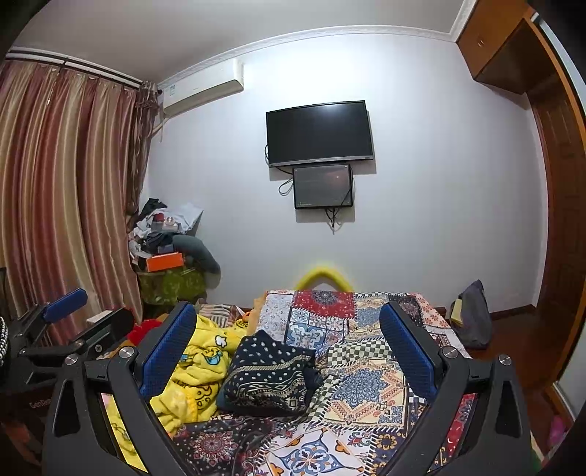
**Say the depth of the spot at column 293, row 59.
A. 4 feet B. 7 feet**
A

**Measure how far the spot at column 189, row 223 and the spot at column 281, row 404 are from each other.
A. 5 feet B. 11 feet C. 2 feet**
A

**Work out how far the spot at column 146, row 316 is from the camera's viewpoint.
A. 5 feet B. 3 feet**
A

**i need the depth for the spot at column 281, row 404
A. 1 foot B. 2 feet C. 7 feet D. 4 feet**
A

